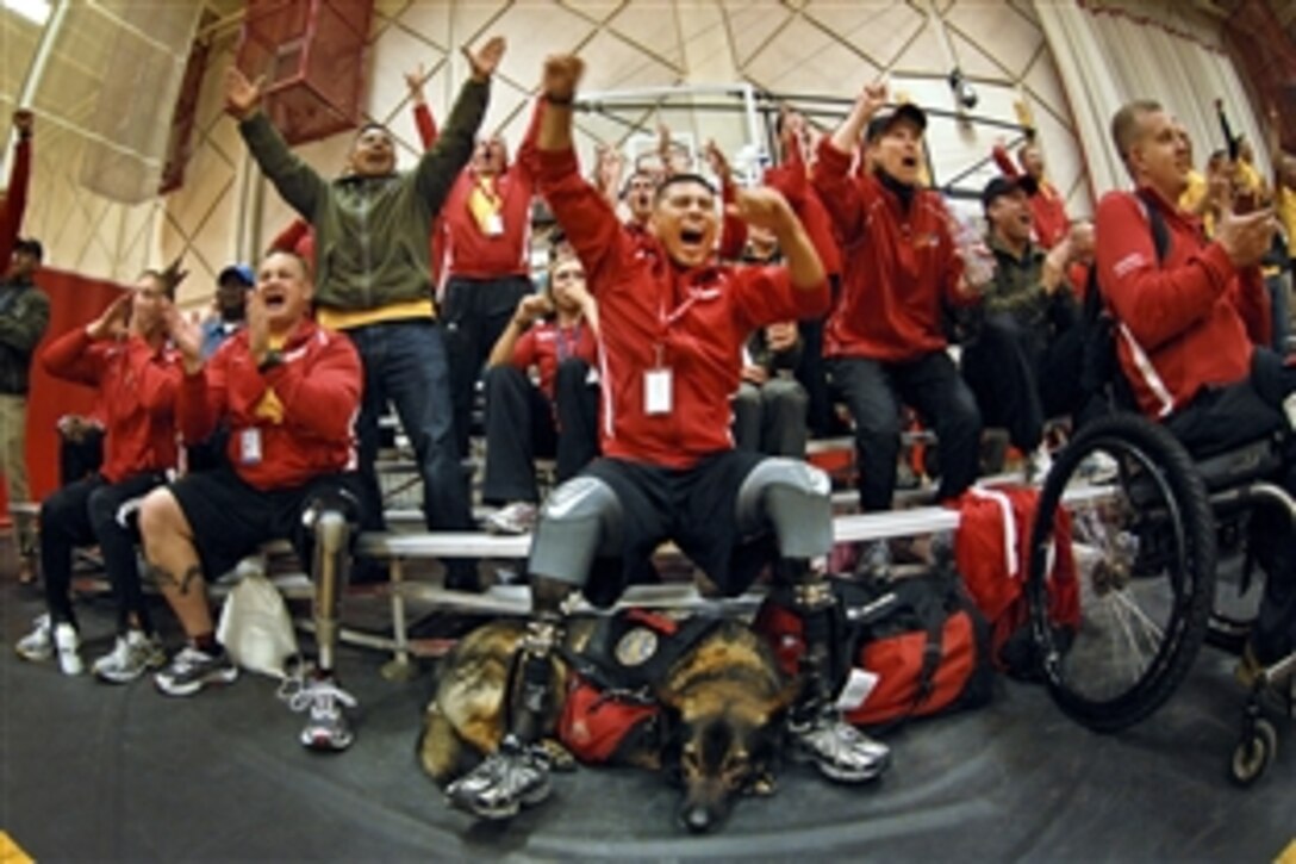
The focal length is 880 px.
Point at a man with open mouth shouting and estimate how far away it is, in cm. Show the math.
Position in the image: (668, 445)
Edges: (544, 793), (580, 61)
Size in pixels = √((580 - 544)² + (793 - 61)²) = 733 px
True size ≈ 172.9 cm
Depth = focal length × true size / size in pixels = 880 × 172.9 / 733 = 207.6 cm
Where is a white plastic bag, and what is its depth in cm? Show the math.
Position in the image: (256, 626)
Edges: (241, 565), (270, 676)
Size in pixels = √((270 - 241)² + (676 - 565)²) = 115 px
True size ≈ 32.1 cm
Depth = focal length × true size / size in pixels = 880 × 32.1 / 115 = 245.6 cm
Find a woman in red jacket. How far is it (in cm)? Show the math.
Position in the image: (119, 477)
Edges: (81, 671), (150, 269)
Size in pixels = √((150 - 81)² + (671 - 269)²) = 408 px
True size ≈ 133.1 cm
Depth = focal length × true size / size in pixels = 880 × 133.1 / 408 = 287.1 cm
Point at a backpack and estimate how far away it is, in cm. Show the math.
Position in the image: (895, 647)
Edges: (754, 627), (988, 660)
Size in pixels = √((988 - 754)² + (660 - 627)²) = 236 px
True size ≈ 56.5 cm
Depth = focal length × true size / size in pixels = 880 × 56.5 / 236 = 210.7 cm
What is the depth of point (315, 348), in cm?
254.1
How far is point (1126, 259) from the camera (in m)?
1.909
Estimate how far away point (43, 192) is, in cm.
232.6
